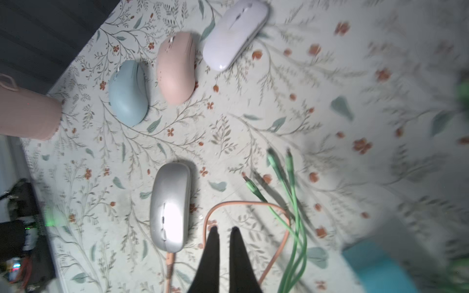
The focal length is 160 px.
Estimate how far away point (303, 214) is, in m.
0.189
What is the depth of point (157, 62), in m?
0.251
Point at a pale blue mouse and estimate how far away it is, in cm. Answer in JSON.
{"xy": [128, 93], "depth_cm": 26.1}
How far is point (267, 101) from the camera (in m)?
0.223
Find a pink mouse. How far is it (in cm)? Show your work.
Position in the image: (175, 68)
Edges: (156, 68), (194, 68)
Size in pixels = 194 - 156 = 38 px
True size ≈ 5.6 cm
Distance from the camera = focal length * true size / size in pixels = 160 * 5.6 / 38 = 23.6 cm
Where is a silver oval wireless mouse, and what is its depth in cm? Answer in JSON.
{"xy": [170, 206], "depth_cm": 21.6}
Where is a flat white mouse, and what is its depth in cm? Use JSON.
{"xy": [234, 34], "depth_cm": 22.7}
